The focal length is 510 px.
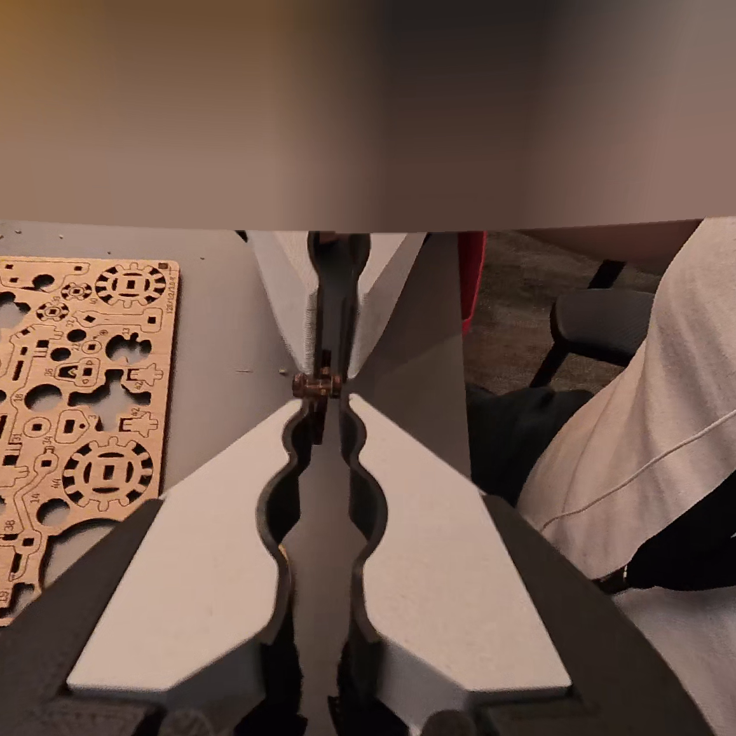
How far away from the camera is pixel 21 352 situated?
0.647 feet

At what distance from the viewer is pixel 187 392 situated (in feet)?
0.67

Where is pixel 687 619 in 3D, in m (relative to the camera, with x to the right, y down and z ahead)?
(0.110, 0.088, 0.174)

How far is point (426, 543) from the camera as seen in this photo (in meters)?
0.08

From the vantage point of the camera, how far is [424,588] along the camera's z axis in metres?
0.07

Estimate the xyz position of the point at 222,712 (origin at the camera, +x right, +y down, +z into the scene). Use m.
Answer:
(-0.020, 0.047, 0.062)

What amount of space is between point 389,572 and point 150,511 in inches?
1.76

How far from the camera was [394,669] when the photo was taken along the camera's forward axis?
0.209 ft

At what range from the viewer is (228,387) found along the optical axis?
209 millimetres

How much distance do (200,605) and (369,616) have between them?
25mm

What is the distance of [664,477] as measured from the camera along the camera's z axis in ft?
0.66

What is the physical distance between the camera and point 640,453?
0.22 m

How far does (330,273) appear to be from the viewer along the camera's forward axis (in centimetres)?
26.9

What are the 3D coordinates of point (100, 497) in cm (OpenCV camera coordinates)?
(-9.2, 4.5, 16.3)
